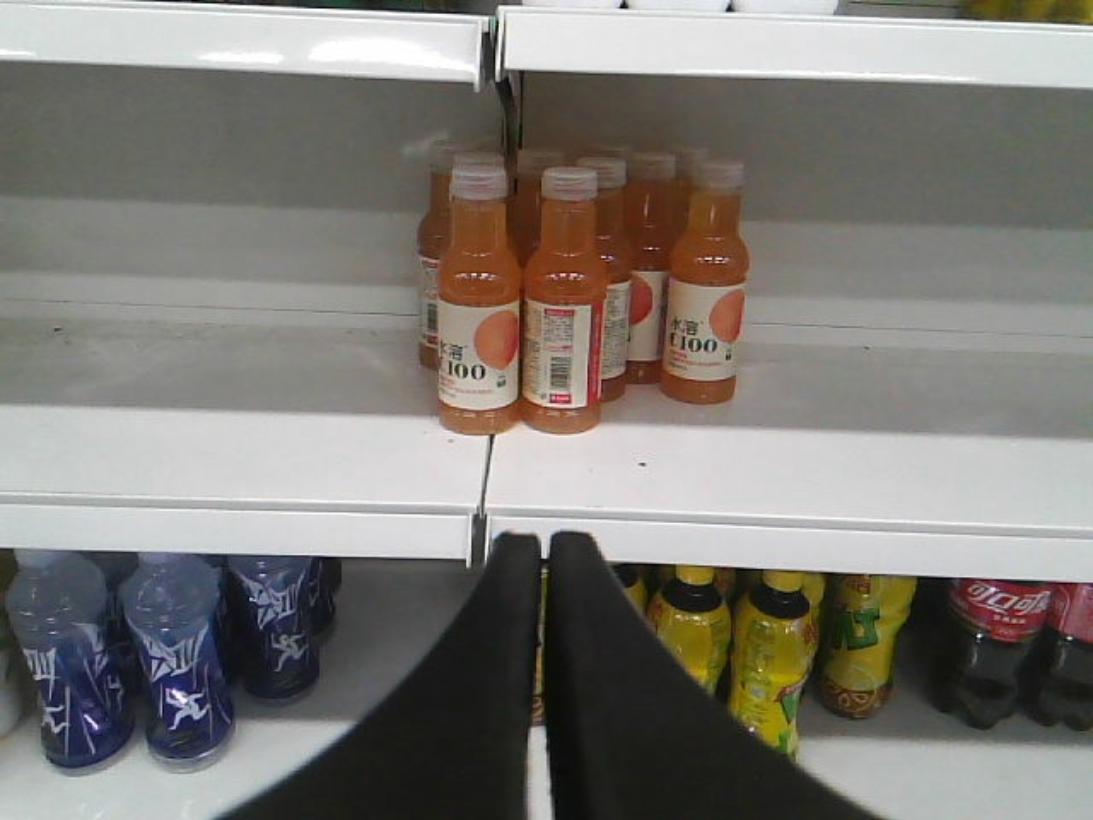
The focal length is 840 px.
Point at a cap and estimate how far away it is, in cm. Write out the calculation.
Position in the image: (567, 183)
Opposite edges: (542, 183), (595, 183)
Size in the image = 595 - 542 = 53 px
Real size ≈ 3.7 cm
Distance = focal length × real size / size in the image = 840 × 3.7 / 53 = 58.6 cm
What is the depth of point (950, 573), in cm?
55.0
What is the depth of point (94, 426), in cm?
63.5
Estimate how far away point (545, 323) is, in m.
0.615
